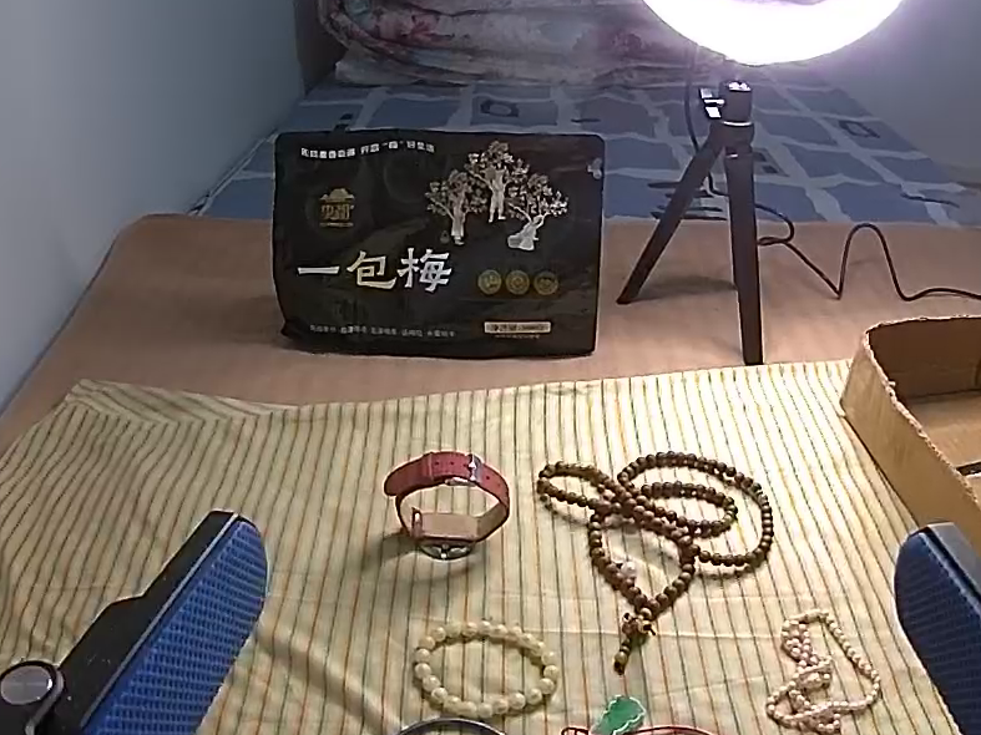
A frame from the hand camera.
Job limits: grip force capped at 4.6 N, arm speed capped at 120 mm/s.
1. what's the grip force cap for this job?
4.6 N
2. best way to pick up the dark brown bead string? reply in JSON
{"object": "dark brown bead string", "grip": "gentle pinch on a bundle of strands", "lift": "slow and straight up", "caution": "loops may snag or tangle, don't yank"}
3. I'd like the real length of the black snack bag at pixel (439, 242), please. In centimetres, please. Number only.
23.2
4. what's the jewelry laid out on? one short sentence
It's lying on a pale yellow striped cloth.
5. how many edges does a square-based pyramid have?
8 edges
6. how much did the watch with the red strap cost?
can't tell from a photo
